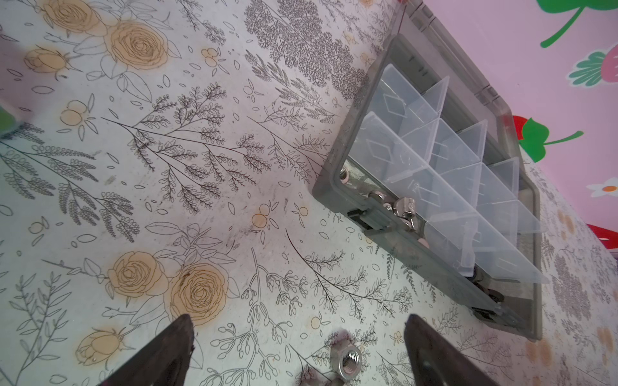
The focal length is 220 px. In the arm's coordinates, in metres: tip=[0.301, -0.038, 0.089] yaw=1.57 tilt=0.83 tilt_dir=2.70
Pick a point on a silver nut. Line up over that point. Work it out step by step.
Silver nut: pixel (346, 357)
Spot straight below the gripper: (252, 301)
Offset right in the picture ≈ 0.080 m
Offset up in the picture ≈ -0.046 m
Picture right, in the arm's axes = (cos(yaw), sin(yaw)) = (cos(1.57), sin(1.57)) = (0.001, 1.000)
Picture up, in the arm's axes = (-sin(yaw), cos(yaw)) = (-1.000, 0.001)
Move = offset right × picture right + offset up × picture up = 0.080 × (0.001, 1.000) + (-0.046) × (-1.000, 0.001) = (0.046, 0.080) m
Goal = tip + move = (0.301, -0.038) + (0.046, 0.080) = (0.347, 0.042) m
Distance to move = √(0.046² + 0.080²) = 0.092 m
Already lined up (within 0.02 m)? 0.092 ≥ 0.02, so no
